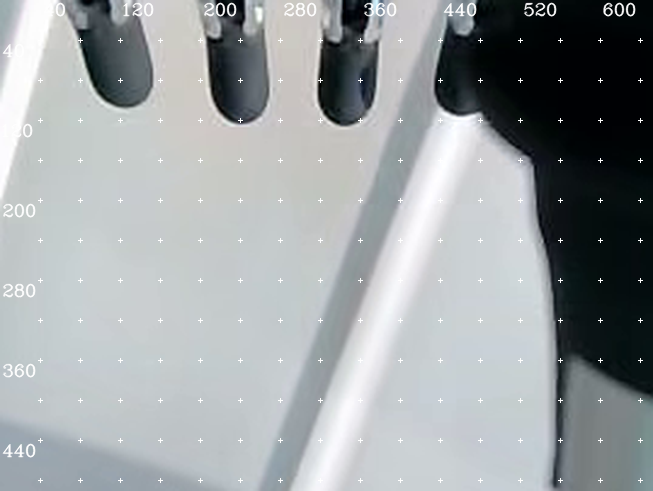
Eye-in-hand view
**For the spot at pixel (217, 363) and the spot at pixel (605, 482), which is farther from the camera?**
the spot at pixel (217, 363)

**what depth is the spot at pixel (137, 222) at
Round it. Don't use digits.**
nine inches

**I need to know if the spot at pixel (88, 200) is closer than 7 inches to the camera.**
nope

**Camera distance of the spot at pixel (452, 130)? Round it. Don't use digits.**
eight inches

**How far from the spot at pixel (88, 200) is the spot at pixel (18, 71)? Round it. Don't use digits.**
two inches

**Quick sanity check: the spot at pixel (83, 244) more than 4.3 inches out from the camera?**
yep

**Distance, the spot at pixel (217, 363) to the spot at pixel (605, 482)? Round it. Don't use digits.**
six inches

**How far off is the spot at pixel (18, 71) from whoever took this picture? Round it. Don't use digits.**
nine inches

